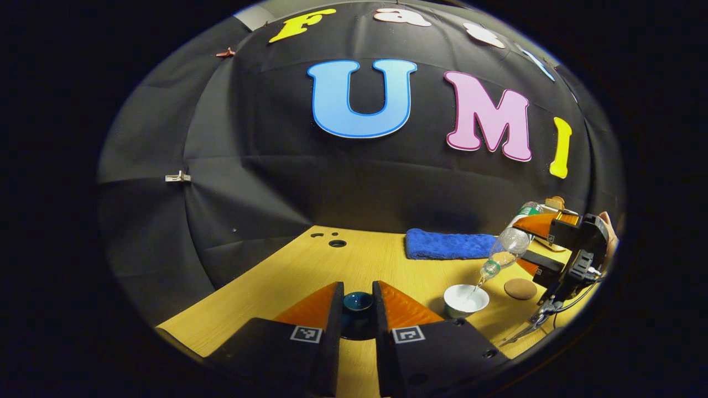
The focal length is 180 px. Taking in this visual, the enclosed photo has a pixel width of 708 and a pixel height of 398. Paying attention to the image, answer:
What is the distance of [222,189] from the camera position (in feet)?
1.516

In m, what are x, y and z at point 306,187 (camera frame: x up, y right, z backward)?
(0.049, -0.155, -0.555)

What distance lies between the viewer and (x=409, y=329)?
0.212ft

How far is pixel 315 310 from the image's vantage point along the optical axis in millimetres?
91

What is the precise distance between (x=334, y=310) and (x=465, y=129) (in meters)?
0.545

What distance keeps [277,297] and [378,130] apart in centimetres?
49.0

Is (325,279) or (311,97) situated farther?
(311,97)

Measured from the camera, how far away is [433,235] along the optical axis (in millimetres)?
523

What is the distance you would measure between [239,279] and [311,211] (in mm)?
383

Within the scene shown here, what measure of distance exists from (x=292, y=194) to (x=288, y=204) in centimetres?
5.0

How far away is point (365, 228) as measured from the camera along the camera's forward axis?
1.997 ft

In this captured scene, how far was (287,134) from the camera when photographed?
47.2 centimetres

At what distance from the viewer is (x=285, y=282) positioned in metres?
0.289

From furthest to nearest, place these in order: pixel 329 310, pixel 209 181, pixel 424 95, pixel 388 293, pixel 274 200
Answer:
pixel 274 200, pixel 209 181, pixel 424 95, pixel 388 293, pixel 329 310

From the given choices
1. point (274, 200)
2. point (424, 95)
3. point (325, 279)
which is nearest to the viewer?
point (325, 279)

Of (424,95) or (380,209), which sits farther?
(380,209)

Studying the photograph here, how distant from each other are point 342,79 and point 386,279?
598mm

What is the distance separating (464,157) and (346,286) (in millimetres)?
483

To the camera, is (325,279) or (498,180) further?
(498,180)

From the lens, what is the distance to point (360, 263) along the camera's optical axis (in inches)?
15.99

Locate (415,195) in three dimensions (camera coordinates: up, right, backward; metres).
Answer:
(0.019, 0.184, -0.501)

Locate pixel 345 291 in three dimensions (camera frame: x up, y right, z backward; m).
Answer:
(-0.191, -0.016, -0.289)

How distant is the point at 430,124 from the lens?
413 mm
